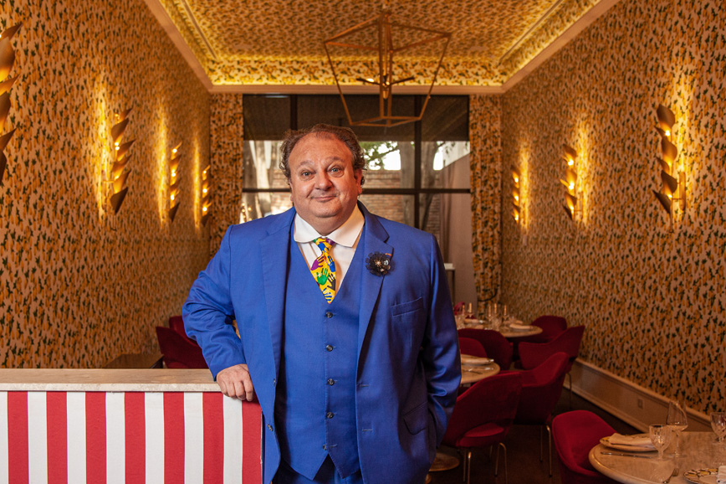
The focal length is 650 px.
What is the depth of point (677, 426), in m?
2.477
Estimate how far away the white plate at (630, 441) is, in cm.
254.9
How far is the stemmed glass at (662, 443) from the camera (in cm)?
242.6
